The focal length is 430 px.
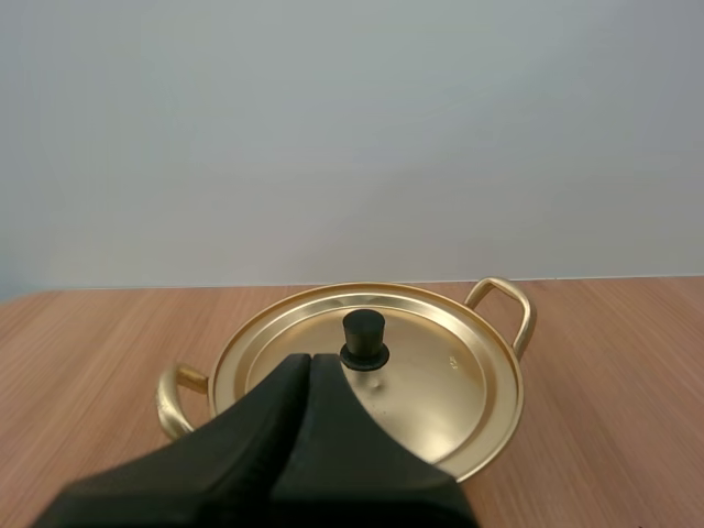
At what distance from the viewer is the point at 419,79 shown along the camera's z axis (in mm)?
349

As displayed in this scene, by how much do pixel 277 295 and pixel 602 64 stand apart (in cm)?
35.2

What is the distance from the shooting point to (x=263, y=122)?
1.196 feet

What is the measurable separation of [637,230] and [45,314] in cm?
59.9

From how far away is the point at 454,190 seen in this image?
0.405 m

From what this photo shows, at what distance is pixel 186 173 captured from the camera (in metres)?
0.388

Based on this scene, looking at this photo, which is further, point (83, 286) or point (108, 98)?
point (83, 286)

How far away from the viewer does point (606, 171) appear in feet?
1.308

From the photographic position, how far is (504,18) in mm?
327

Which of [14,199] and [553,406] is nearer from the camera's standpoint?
[553,406]

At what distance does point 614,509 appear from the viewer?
0.226 m

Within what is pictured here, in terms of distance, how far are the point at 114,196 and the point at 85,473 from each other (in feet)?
0.803

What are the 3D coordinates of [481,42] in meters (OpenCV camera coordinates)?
(0.096, -0.175, 0.336)

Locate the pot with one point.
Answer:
(494, 440)

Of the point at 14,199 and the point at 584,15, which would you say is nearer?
the point at 584,15

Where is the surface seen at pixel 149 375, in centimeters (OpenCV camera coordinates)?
(-16.5, 8.8, 33.2)

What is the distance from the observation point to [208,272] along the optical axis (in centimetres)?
44.8

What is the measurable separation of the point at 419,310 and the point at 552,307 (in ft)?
0.544
